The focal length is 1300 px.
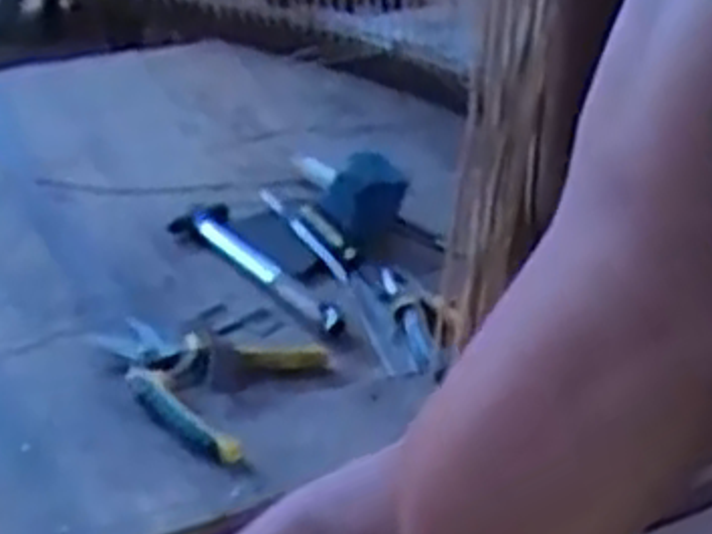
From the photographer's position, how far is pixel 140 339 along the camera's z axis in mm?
973

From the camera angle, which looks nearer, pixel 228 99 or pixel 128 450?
pixel 128 450

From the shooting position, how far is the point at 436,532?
360 mm

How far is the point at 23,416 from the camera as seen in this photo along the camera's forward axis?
0.924 m

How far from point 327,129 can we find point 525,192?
0.392 meters

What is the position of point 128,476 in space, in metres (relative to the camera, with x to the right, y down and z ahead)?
(-0.151, 0.140, 0.877)

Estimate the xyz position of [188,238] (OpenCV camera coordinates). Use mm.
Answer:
(-141, -24, 1115)

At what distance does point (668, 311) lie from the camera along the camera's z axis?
0.891ft

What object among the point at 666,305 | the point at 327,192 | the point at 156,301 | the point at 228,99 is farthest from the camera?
the point at 228,99

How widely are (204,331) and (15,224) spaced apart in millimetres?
260

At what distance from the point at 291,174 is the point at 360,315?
8.60 inches

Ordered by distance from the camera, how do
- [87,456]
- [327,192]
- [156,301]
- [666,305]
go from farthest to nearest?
[327,192] > [156,301] > [87,456] > [666,305]

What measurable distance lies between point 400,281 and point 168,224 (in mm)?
232

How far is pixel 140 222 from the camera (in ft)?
3.775

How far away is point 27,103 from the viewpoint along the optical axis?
50.03 inches

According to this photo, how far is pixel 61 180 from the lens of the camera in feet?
3.902

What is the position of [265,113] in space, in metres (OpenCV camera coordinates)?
(-0.089, -0.151, 1.300)

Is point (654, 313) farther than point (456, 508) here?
No

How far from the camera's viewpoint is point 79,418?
915 mm

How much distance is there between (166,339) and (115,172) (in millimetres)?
283

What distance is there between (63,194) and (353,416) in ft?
1.288

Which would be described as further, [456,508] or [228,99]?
[228,99]

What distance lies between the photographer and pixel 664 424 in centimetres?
29.6
